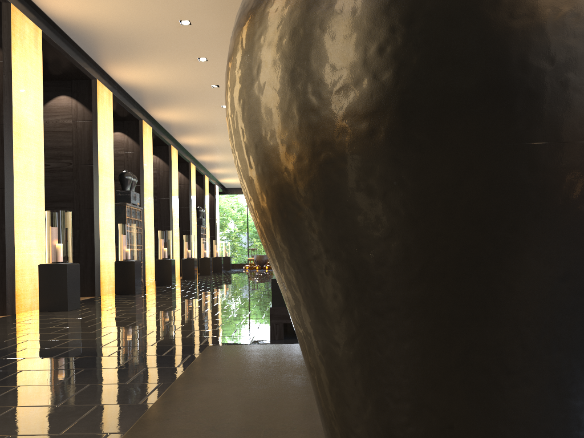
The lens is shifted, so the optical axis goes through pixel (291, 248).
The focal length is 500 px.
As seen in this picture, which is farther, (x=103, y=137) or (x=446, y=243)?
(x=103, y=137)

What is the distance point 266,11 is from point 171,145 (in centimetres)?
1606

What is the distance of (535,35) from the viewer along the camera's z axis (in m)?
0.20

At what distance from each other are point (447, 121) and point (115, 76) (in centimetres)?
1118

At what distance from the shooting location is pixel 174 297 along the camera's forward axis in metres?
8.94

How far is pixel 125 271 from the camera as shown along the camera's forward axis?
9.88 metres

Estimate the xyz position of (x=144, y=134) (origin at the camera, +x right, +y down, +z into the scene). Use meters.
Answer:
(-3.73, -2.87, 12.72)

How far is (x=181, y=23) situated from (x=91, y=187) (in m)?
3.54

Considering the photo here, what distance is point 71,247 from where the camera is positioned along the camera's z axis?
7.14 meters

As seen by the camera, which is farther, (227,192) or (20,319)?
(227,192)

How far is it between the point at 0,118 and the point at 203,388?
7.18m

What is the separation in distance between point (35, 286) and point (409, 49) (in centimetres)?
799

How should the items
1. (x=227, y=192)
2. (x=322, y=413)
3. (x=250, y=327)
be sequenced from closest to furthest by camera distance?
(x=322, y=413) < (x=250, y=327) < (x=227, y=192)

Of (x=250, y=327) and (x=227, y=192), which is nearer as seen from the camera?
(x=250, y=327)

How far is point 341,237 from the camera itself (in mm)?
249

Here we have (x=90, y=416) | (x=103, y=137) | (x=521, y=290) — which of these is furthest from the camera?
(x=103, y=137)

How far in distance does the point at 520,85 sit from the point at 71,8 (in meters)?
8.65

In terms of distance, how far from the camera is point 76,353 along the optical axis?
3.85 m

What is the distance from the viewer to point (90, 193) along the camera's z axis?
31.4ft

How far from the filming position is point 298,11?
0.78 ft

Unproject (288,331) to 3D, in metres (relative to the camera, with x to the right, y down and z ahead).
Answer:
(-0.03, 0.77, 4.68)

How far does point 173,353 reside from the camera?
12.3 ft

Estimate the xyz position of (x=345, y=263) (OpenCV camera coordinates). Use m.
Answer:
(0.03, 0.01, 0.25)
